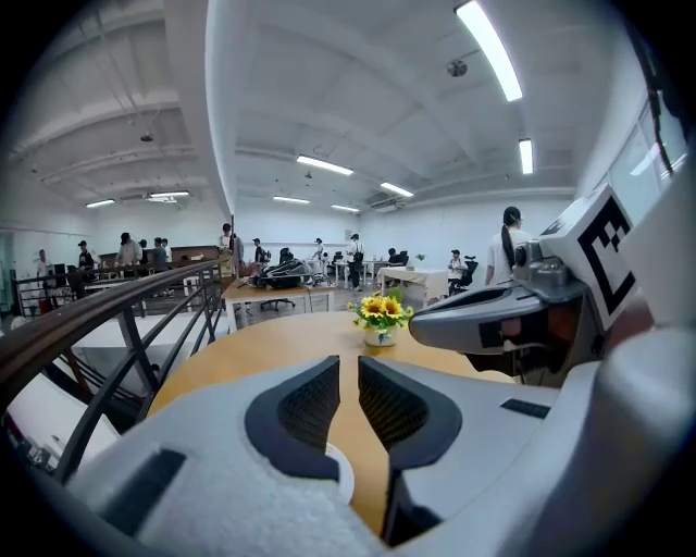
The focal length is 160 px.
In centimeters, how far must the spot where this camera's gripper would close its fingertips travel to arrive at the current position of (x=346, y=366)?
40.1

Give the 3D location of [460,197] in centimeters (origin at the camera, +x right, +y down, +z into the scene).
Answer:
(324.6, -232.4, 397.7)

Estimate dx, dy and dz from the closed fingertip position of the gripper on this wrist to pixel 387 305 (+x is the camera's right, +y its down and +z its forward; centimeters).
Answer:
(12.7, 4.5, 45.0)

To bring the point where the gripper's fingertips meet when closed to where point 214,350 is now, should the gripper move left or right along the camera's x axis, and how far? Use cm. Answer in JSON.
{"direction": "left", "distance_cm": 47.8}

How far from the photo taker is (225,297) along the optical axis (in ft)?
3.69

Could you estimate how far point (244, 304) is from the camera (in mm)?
1967

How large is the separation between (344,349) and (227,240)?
3768 millimetres

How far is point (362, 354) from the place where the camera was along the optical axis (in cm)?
51.2

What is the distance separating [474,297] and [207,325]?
2.00 m

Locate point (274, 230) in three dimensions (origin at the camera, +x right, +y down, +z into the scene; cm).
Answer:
(-282.4, -178.8, 580.3)

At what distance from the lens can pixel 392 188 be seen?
405.1cm

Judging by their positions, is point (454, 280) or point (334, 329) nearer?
point (334, 329)

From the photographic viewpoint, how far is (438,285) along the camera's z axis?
295.8cm

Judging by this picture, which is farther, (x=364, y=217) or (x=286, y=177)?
(x=364, y=217)

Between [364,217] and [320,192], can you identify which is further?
[364,217]

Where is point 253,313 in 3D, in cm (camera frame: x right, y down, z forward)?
(-174.4, 67.6, 273.5)

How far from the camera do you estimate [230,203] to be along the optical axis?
3039mm

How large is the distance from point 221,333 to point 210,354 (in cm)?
175.5

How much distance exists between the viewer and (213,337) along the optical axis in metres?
1.44

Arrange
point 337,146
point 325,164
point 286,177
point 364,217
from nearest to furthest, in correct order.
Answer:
point 325,164
point 337,146
point 286,177
point 364,217

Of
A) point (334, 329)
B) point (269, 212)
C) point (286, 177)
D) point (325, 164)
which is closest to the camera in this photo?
point (334, 329)

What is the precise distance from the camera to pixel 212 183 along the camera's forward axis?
5.873 feet

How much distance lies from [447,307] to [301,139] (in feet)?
14.04

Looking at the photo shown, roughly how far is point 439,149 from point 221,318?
578.8cm

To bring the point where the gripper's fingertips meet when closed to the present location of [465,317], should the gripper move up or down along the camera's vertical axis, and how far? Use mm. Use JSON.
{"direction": "up", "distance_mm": 26}

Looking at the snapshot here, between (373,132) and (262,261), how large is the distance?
4653 mm

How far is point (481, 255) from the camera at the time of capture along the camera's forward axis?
12.953 feet
